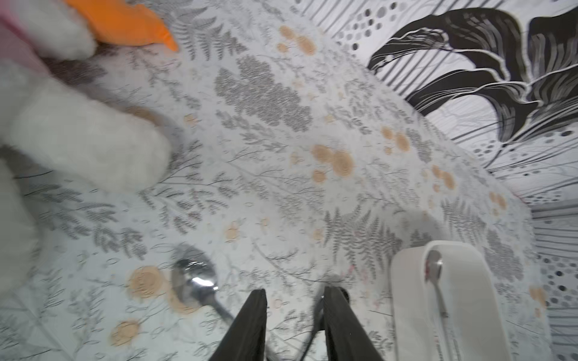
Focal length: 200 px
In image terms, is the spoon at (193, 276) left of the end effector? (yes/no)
yes
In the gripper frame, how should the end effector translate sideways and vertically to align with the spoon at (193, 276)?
left by 0.103 m, down by 0.090 m
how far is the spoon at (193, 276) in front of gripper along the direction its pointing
~0.085 m
